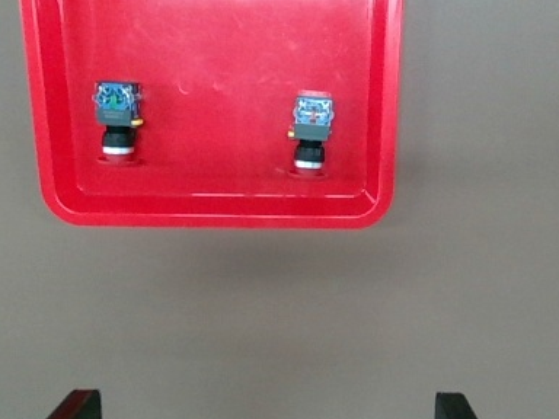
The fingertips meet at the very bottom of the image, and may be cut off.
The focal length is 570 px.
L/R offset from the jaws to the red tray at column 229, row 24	6.0 cm left
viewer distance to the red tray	51.6 cm
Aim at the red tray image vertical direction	up
